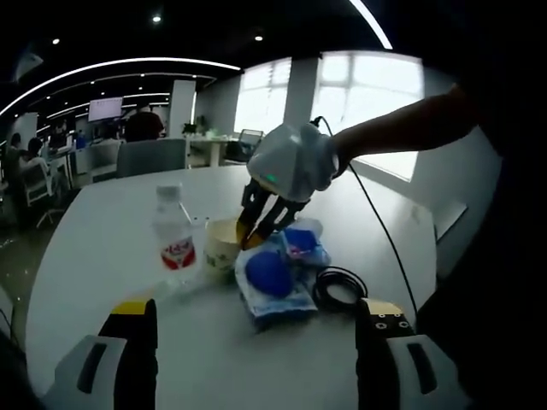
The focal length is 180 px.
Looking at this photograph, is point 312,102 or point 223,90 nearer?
point 312,102

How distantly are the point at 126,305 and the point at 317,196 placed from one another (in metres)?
0.732

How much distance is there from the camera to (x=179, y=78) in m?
3.619

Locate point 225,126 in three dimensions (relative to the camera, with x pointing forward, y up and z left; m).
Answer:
(4.281, 2.324, 1.059)

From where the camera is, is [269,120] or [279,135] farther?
[269,120]

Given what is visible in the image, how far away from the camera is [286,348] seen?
7.94 inches

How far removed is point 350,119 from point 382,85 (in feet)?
2.316

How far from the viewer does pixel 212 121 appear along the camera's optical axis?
15.164ft

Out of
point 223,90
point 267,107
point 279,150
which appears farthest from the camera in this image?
point 223,90

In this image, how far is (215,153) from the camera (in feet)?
10.538

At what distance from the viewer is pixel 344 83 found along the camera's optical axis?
74.34 inches

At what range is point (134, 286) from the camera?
0.817ft

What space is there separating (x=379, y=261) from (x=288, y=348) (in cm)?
31.5

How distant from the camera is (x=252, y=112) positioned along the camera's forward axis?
3545 millimetres

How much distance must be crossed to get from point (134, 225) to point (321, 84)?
9.700ft

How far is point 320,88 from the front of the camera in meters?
2.204

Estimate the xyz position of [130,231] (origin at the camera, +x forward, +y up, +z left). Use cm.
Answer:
(38.7, -4.1, 36.0)

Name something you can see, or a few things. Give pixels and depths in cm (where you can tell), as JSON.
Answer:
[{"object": "clear water bottle", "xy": [175, 243]}, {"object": "smaller blue packet", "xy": [299, 243], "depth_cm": 36.8}, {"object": "coiled black cable", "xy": [339, 289]}, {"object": "white table", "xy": [94, 247]}, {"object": "pale paper cup", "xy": [220, 249], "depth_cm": 26.9}]
